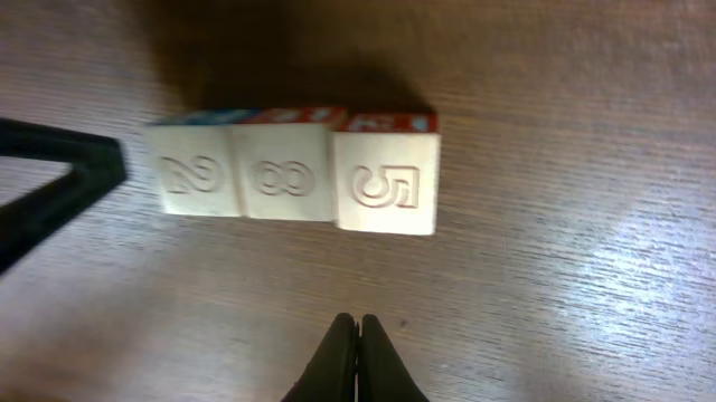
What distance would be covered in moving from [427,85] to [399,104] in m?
0.011

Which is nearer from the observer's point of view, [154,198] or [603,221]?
[603,221]

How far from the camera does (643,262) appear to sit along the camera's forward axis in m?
0.131

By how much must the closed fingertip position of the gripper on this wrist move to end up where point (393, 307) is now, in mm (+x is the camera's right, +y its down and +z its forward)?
(17, 13, 67)

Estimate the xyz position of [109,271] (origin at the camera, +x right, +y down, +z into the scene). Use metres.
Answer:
(-0.131, 0.039, 0.191)

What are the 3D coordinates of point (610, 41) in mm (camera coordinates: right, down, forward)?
(77, -47, 108)

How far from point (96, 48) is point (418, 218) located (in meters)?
0.142

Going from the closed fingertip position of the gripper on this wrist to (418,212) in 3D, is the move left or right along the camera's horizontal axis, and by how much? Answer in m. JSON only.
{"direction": "right", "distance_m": 0.019}

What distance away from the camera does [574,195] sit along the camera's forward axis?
12.7 cm

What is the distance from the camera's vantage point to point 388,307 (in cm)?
16.2

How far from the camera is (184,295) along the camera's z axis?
18.7 cm

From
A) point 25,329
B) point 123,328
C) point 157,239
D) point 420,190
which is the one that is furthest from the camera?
point 25,329

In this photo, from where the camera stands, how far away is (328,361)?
0.067 m

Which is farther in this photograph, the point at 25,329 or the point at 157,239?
the point at 25,329

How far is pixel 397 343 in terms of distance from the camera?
16.9 cm

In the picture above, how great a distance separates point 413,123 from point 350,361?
0.071 m

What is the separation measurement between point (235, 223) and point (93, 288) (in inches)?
4.18

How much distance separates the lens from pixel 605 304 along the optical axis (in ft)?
0.459

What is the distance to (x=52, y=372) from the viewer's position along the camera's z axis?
0.241 metres

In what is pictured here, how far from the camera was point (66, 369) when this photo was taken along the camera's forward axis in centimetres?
23.6

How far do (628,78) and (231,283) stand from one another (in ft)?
0.579

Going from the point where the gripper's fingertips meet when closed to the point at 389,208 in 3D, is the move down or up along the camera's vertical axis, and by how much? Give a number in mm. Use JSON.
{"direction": "up", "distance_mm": 32}

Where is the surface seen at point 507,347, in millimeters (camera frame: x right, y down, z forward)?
(67, 65, 158)

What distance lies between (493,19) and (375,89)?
43mm

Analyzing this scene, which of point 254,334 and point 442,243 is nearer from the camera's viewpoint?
point 442,243

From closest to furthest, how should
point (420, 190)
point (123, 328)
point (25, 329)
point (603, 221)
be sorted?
point (420, 190), point (603, 221), point (123, 328), point (25, 329)

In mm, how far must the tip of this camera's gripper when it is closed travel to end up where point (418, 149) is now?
52
